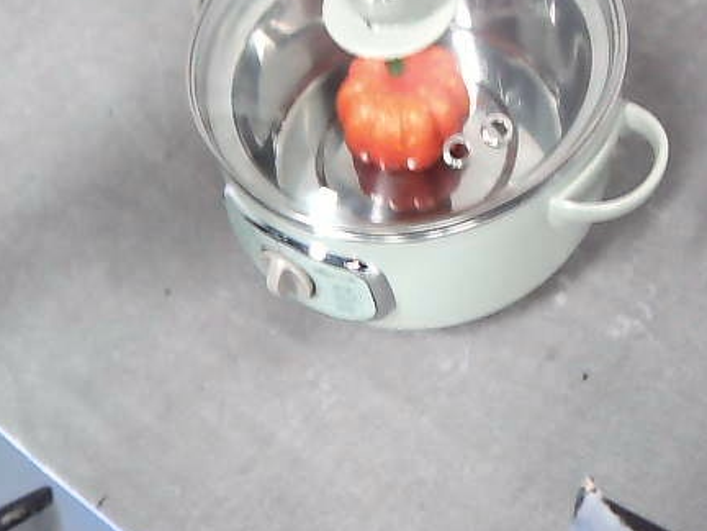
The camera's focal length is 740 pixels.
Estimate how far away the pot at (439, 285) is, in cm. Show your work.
Physical size ≈ 24.5 cm
Opposite edges: (210, 152), (670, 152)
Apparent size = 670 - 210 = 460 px
Distance from the camera = focal length × physical size / apparent size = 740 × 24.5 / 460 = 39.4 cm
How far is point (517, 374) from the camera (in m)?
0.479
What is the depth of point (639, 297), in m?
0.483
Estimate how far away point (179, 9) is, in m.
0.648
